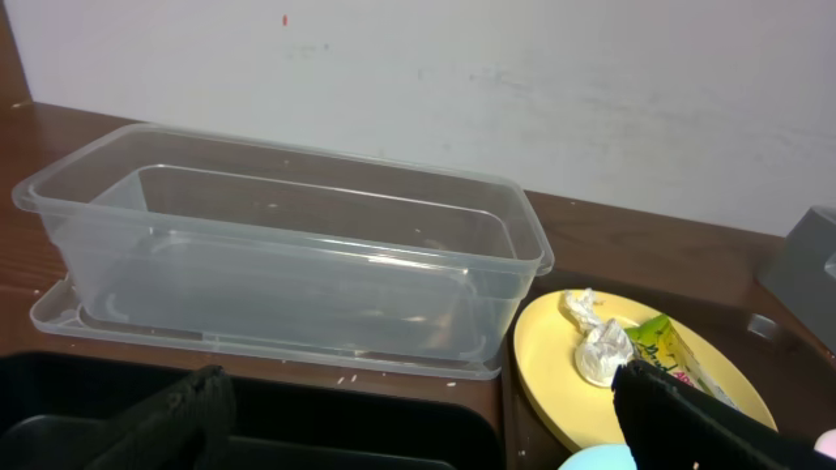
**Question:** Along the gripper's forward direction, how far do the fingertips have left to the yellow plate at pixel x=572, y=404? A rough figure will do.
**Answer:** Looks like 0.15 m.

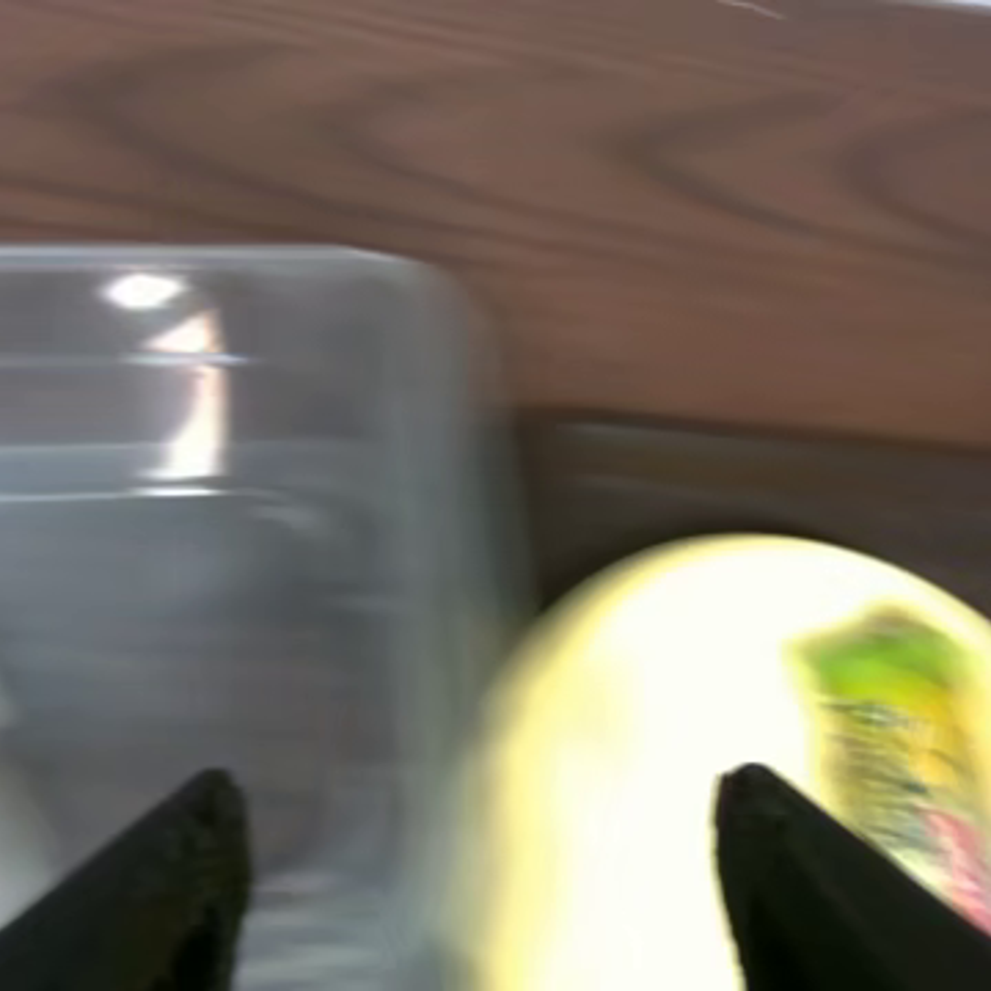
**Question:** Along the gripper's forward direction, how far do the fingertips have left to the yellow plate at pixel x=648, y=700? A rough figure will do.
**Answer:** Looks like 0.13 m.

